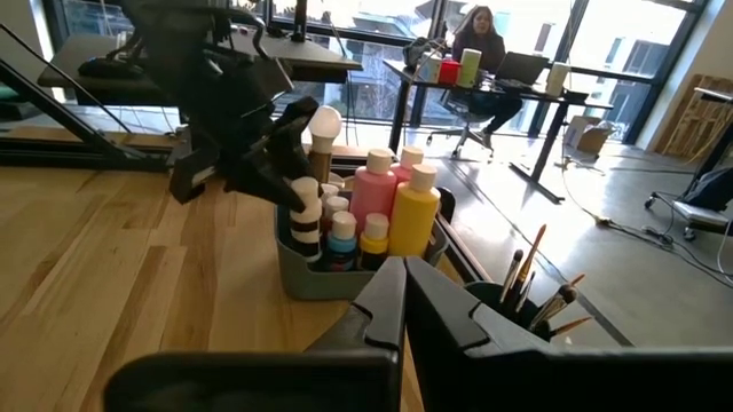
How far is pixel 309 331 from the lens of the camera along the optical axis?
0.397 m

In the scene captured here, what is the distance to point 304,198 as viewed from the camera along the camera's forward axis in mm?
375

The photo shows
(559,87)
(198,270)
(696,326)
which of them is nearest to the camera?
(198,270)

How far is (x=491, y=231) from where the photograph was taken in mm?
2405

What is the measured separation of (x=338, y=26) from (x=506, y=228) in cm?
225.5

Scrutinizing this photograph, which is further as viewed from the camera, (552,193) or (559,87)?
(552,193)

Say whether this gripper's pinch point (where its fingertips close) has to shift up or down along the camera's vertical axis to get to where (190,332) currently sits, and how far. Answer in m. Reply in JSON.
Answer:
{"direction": "down", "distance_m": 0.109}

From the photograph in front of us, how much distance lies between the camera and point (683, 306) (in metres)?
2.013

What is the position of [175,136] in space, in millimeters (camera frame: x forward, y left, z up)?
(776, 417, 145)

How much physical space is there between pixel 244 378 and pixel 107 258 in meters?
0.516

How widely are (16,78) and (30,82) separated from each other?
15 millimetres

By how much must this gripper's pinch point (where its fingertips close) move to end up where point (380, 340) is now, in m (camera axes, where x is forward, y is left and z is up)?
(-0.049, 0.009, -0.003)

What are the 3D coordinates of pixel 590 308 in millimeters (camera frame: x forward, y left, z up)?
(1860, -1090, -518)

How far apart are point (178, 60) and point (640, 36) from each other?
525.9cm

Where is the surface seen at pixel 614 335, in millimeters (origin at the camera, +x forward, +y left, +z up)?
(1716, -1119, -607)

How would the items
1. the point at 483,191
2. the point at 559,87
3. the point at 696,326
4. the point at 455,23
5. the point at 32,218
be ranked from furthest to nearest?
the point at 455,23 → the point at 483,191 → the point at 559,87 → the point at 696,326 → the point at 32,218

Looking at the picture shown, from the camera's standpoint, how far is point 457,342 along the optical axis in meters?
0.061

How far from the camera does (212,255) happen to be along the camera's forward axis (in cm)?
48.1

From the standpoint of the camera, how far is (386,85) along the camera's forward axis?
11.683ft

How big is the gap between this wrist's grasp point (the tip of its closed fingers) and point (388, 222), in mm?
319

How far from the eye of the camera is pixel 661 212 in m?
3.170

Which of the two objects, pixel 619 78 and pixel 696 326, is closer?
pixel 696 326

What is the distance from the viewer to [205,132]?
35.7cm

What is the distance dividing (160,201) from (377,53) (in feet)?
10.550

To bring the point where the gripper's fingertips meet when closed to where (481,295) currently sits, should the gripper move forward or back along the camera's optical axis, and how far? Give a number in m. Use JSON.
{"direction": "forward", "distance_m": 0.230}

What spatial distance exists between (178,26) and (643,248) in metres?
3.039
